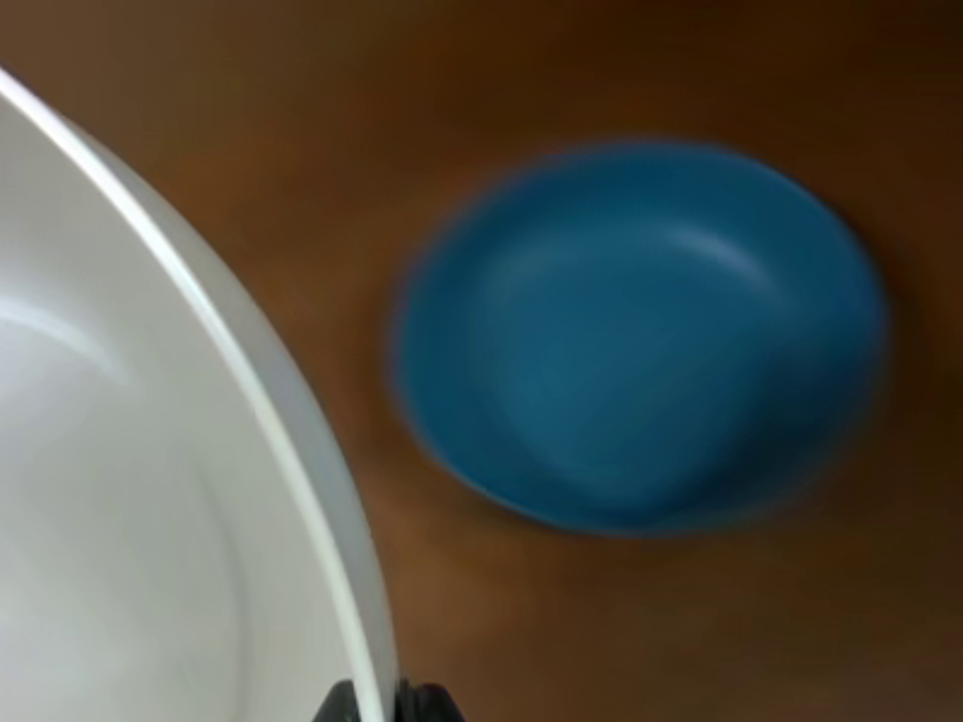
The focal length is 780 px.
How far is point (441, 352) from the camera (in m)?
0.39
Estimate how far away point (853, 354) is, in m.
0.34
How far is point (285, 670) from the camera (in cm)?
13.3
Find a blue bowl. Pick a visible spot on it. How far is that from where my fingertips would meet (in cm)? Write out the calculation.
Where the fingertips would meet: pixel (400, 717), depth ≈ 9.5 cm
Blue bowl: pixel (641, 323), depth ≈ 38.8 cm
Ahead = object depth - fingertip depth = 38.8 - 9.5 = 29.3 cm
Right of the fingertips ≈ 11.9 cm
Down from the fingertips ≈ -8.8 cm
Total distance = sqrt(ahead^2 + right^2 + down^2) = sqrt(29.3^2 + 11.9^2 + (-8.8)^2) = 32.8 cm
